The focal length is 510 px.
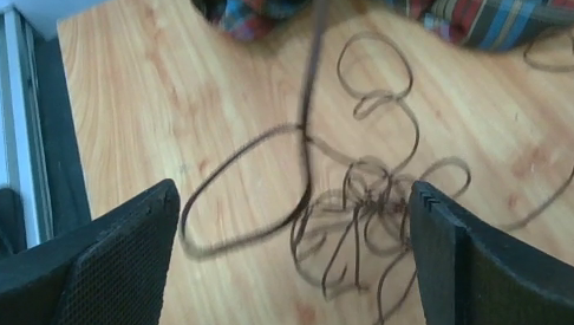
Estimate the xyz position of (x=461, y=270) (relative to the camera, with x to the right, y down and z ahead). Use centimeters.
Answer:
(3.4, 2.1, 9.9)

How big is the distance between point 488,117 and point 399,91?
0.064 meters

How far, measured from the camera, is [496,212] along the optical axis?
304 millimetres

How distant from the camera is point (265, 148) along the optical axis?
1.192ft

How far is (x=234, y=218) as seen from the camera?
0.345 meters

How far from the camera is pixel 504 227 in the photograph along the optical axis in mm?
299

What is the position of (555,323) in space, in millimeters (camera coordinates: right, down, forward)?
(33, 19, 61)

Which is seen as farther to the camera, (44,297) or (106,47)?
(106,47)

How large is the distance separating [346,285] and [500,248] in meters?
0.221

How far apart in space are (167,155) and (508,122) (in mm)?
242

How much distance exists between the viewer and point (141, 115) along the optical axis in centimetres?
40.5

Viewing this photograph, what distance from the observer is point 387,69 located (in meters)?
0.370

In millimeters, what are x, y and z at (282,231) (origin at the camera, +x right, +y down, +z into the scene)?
(-2, 44, 332)

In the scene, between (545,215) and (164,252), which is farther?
(545,215)

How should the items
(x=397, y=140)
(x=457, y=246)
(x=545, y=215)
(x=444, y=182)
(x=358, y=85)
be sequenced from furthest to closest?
(x=358, y=85), (x=397, y=140), (x=444, y=182), (x=545, y=215), (x=457, y=246)

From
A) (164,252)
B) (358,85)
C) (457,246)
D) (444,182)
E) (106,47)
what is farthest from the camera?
(106,47)

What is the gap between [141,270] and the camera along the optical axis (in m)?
0.120

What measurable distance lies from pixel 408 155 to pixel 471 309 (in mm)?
248

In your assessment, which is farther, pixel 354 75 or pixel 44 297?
pixel 354 75

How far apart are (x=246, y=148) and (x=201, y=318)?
0.386ft

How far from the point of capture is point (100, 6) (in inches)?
18.79

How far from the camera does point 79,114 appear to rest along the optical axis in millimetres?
420

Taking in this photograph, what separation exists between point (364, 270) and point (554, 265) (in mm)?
227
